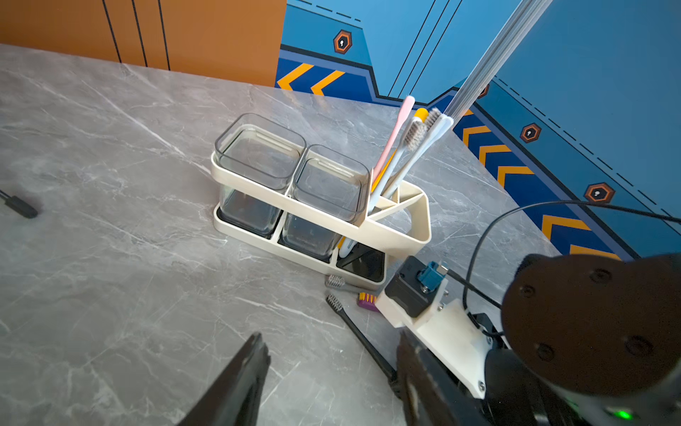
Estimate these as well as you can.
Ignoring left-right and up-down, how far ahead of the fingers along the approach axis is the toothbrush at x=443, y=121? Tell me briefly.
17 centimeters along the approach axis.
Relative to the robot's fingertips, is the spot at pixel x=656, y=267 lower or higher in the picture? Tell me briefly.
In the picture, the spot at pixel x=656, y=267 appears higher than the robot's fingertips.
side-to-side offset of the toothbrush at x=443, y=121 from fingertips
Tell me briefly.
10 centimeters to the right, more or less.
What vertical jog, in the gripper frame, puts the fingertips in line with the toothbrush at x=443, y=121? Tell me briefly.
6 centimeters up relative to the gripper axis.
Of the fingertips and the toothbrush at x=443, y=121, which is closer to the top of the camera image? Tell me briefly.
The toothbrush at x=443, y=121 is nearer the top of the camera image than the fingertips.
